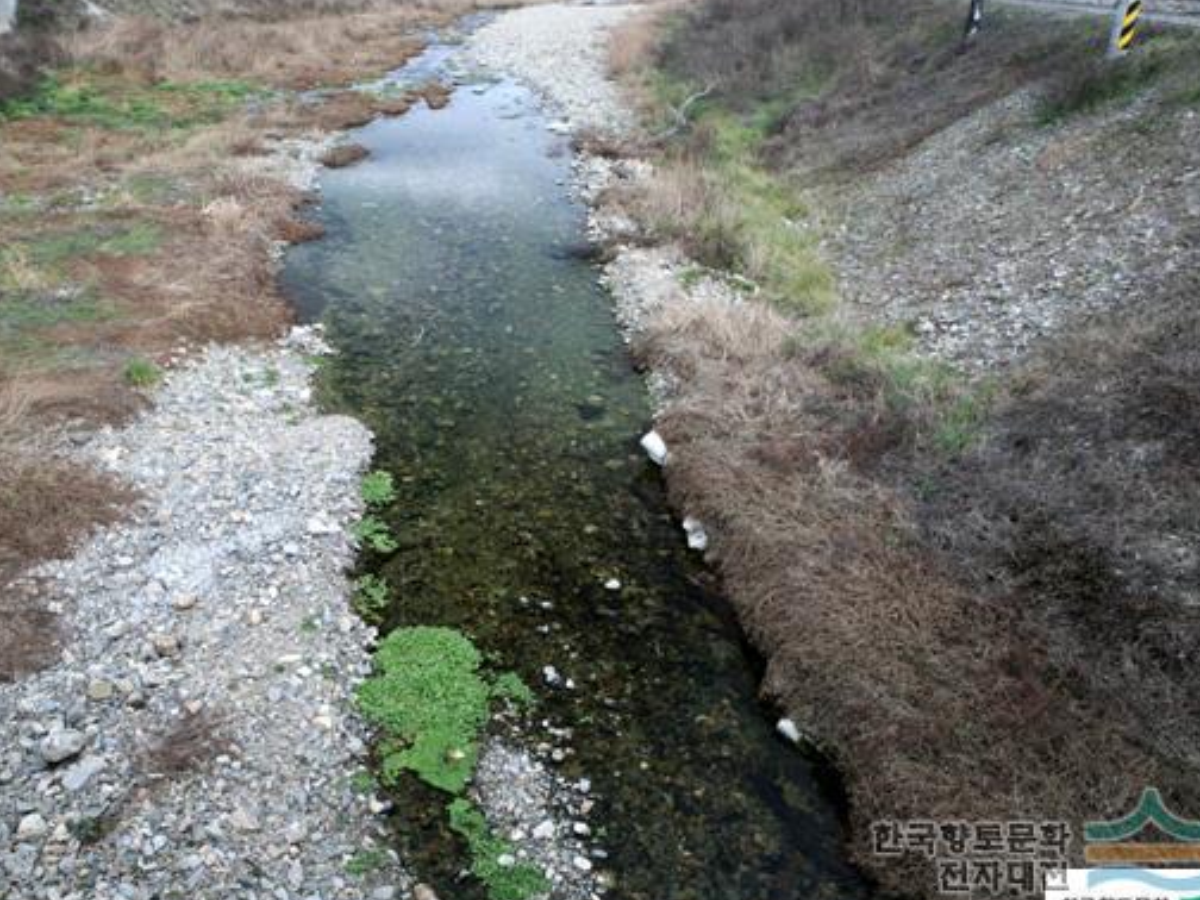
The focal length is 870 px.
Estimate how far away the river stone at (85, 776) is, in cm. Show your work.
Edge pixels: (60, 787), (104, 759)
Real span ≈ 41.7 cm
Span in the image = √((104 - 60)² + (787 - 759)²) = 52 px
Distance from the camera = focal length × real span / span in the image = 870 × 41.7 / 52 = 697.7 cm
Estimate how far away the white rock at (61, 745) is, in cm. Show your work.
Edge pixels: (38, 746), (84, 746)
Real span ≈ 38.3 cm
Span in the image = 84 - 38 = 46 px
Distance from the camera = focal length × real span / span in the image = 870 × 38.3 / 46 = 724.4 cm
